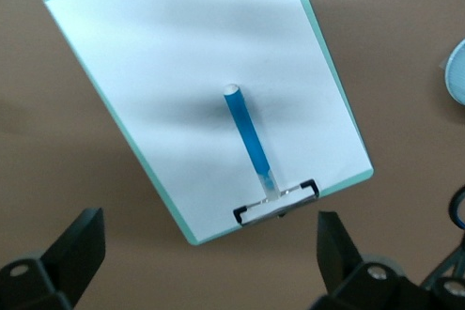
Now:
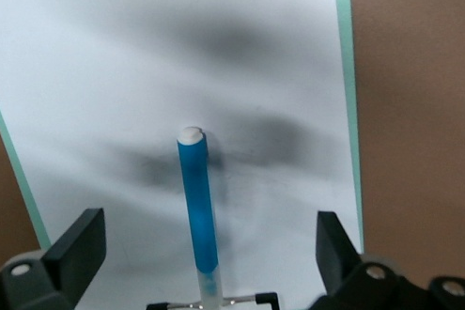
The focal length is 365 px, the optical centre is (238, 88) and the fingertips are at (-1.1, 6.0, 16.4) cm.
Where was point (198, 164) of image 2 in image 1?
[240, 106]
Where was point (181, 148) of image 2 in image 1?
[227, 98]
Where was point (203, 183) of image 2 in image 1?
[246, 118]
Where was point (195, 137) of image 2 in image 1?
[233, 89]
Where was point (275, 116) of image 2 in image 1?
[278, 64]
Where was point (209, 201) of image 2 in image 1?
[254, 129]
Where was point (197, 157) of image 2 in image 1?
[238, 101]
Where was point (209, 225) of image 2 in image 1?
[257, 145]
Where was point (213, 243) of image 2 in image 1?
[263, 156]
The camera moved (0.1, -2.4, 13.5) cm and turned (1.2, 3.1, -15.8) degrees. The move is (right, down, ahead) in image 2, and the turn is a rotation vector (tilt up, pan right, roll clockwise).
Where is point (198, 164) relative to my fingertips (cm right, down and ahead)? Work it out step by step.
In image 1: (240, 106)
Lens distortion: small
Corrected for the turn = (240, 106) rotated by (-1.2, -3.1, 15.8) degrees = (214, 111)
Disparity in y = 111 - 164 = -53 px
Pixels from centre = 111 - 88 = 23 px
Depth = (focal length * move down - pixels from centre * move ahead) / disparity = (365 * (-2.4) - 23 * 13.5) / (-53) = (-876 - 310.5) / (-53) = -1186.5 / (-53) = 22.4 cm
Right of the camera = (x - centre x) * depth / focal length = (198 - 238) * 22.4 / 365 = -2.5 cm
Down from the camera = (y - centre y) * depth / focal length = (164 - 88) * 22.4 / 365 = 4.7 cm
Offset = (right, down, depth) - fingertips = (-2.5, 4.7, 22.4) - (-1.1, 6.0, 16.4) = (-1.4, -1.3, 6.0) cm
Would the fingertips close on that exact spot? no
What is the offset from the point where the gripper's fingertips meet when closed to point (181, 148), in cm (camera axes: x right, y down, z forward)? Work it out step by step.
In image 1: (227, 98)
Lens distortion: small
Corrected for the turn = (227, 98) rotated by (-1.2, -3.1, 15.8) degrees = (204, 100)
Disparity in y = 100 - 148 = -48 px
Pixels from centre = 100 - 88 = 12 px
Depth = (focal length * move down - pixels from centre * move ahead) / disparity = (365 * (-2.4) - 12 * 13.5) / (-48) = (-876 - 162) / (-48) = -1038 / (-48) = 21.6 cm
Right of the camera = (x - centre x) * depth / focal length = (181 - 238) * 21.6 / 365 = -3.4 cm
Down from the camera = (y - centre y) * depth / focal length = (148 - 88) * 21.6 / 365 = 3.6 cm
Offset = (right, down, depth) - fingertips = (-3.4, 3.6, 21.6) - (-1.1, 6.0, 16.4) = (-2.3, -2.4, 5.2) cm
Would the fingertips close on that exact spot? no
